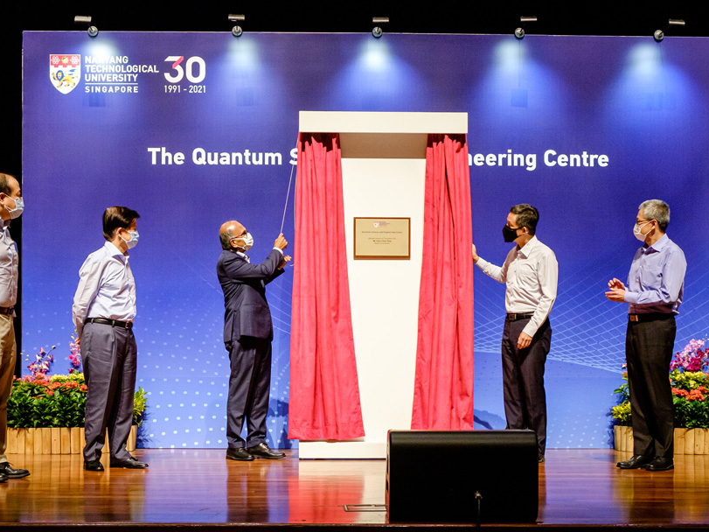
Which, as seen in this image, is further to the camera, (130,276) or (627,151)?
(627,151)

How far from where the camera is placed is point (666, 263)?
4888mm

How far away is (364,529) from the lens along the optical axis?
9.98 ft

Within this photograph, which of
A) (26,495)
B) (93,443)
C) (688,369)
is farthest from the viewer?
(688,369)

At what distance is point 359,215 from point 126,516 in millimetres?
2773

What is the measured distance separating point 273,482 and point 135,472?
113cm

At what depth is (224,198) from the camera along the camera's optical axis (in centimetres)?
658

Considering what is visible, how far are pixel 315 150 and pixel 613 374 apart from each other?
340cm

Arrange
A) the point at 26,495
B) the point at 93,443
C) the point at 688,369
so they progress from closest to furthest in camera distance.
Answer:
the point at 26,495 → the point at 93,443 → the point at 688,369

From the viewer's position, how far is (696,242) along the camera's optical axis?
21.4ft

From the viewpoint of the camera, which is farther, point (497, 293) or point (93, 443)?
point (497, 293)

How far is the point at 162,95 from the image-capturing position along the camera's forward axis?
6602 mm

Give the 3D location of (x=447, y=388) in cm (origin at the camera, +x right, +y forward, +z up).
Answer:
(65, 509, -85)

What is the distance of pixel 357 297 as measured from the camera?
5311 millimetres

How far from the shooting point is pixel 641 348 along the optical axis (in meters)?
4.93

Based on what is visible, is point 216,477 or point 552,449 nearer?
point 216,477

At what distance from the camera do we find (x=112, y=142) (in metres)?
6.58

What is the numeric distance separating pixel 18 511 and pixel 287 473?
66.0 inches

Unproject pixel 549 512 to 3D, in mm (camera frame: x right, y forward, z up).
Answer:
(909, 3385, -1147)

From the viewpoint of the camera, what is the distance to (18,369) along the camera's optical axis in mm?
7737

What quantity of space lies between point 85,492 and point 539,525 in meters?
2.43

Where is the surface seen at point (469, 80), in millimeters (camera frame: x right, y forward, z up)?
(1047, 6613, 1677)

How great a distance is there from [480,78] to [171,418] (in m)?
4.09
